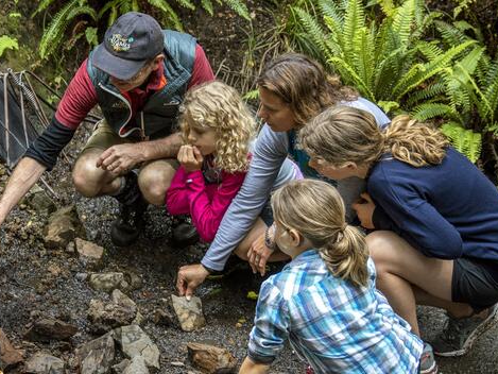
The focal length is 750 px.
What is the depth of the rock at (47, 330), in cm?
438.7
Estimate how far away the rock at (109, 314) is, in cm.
457.0
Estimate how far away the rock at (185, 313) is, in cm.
482.4
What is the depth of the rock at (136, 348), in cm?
437.5
